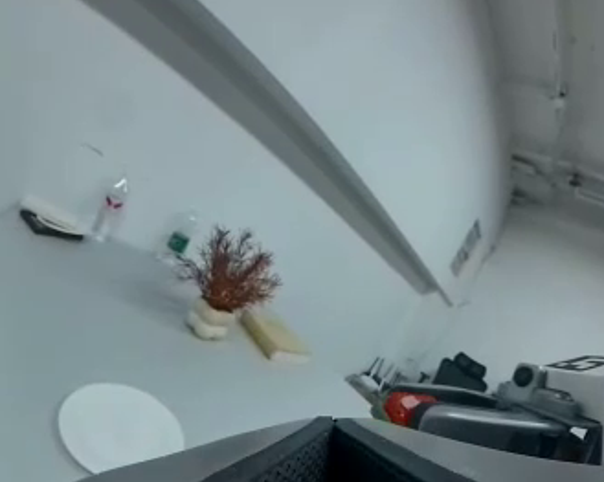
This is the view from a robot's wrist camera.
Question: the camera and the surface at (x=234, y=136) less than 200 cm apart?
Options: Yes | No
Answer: Yes

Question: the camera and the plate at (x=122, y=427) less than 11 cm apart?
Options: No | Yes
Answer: No

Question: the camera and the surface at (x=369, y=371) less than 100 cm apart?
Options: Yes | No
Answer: No

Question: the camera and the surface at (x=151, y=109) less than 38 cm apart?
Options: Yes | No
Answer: No

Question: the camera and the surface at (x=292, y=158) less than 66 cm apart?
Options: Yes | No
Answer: No

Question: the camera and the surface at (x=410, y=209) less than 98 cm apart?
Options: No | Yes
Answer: No

